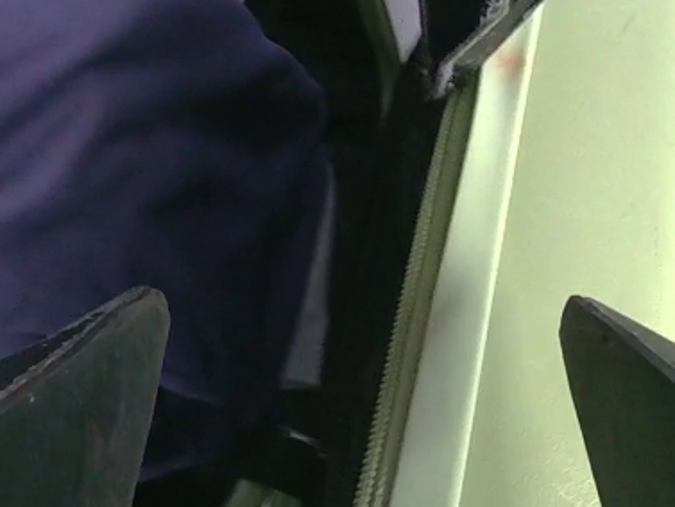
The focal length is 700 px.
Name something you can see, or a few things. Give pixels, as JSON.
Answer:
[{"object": "lid", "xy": [649, 226]}]

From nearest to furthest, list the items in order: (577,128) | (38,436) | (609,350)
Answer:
(38,436), (609,350), (577,128)

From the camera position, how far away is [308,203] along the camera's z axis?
51.4 cm

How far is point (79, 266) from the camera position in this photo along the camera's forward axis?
295mm

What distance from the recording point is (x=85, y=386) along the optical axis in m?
0.110

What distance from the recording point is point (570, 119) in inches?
8.31

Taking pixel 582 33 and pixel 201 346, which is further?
pixel 201 346

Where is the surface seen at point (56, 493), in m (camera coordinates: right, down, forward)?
(-0.039, 0.034, 0.102)

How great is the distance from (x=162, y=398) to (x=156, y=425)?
15mm

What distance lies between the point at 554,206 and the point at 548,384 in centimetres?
5.1

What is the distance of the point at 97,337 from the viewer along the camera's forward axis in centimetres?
11.6

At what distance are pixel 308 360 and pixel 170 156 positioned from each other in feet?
0.640

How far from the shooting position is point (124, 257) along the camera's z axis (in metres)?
0.326

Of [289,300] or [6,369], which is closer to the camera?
[6,369]

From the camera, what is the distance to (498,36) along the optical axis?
17.0 cm

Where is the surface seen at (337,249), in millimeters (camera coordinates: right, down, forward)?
(0, -3, 530)

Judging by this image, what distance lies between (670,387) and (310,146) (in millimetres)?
445

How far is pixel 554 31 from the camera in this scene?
0.226m
